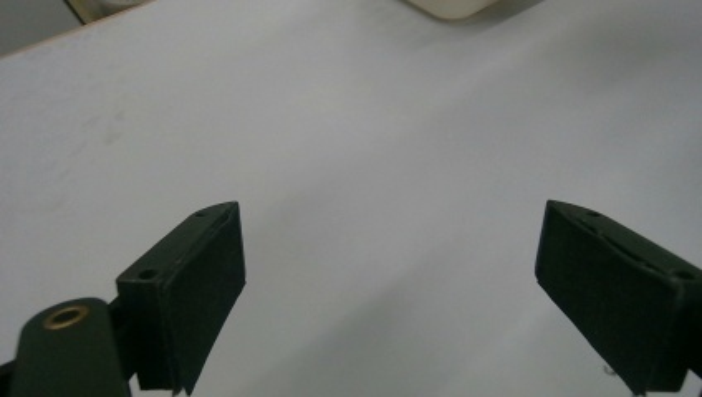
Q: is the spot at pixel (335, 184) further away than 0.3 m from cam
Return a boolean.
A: false
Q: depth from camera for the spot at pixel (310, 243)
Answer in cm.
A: Somewhere near 17.3 cm.
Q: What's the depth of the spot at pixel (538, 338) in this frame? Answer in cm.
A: Roughly 13.7 cm from the viewpoint.
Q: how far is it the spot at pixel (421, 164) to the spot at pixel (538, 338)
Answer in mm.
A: Roughly 98 mm in a straight line.
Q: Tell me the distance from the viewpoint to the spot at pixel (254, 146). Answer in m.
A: That's 0.217 m.
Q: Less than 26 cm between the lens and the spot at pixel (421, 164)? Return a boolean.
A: true
